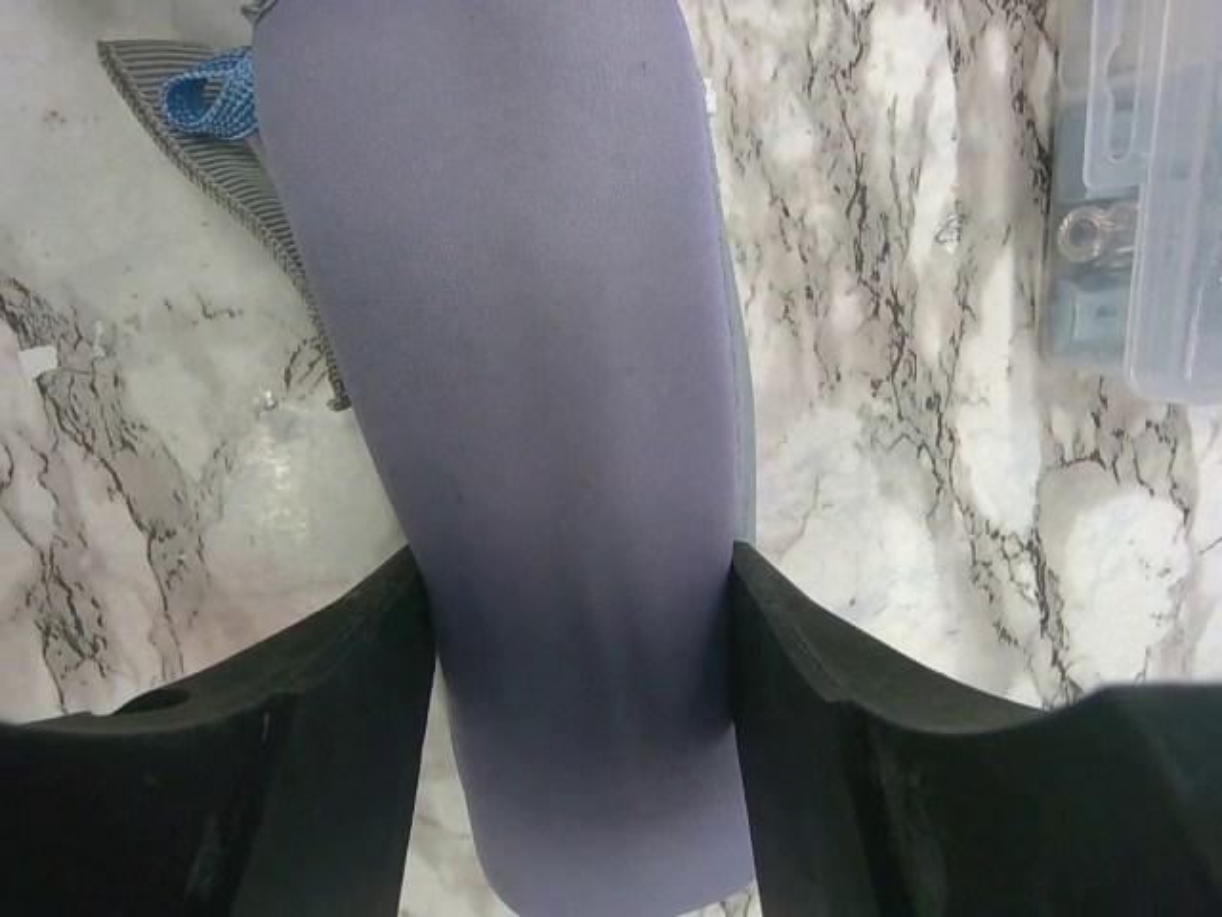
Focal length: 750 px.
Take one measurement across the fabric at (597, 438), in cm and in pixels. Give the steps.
Real size ≈ 5.8 cm
Edges: (380, 472), (733, 417)
Size in pixels = √((733 − 380)² + (472 − 417)²) = 357 px
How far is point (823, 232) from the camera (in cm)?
17.4
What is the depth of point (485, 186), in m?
0.103
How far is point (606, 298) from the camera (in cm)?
10.7
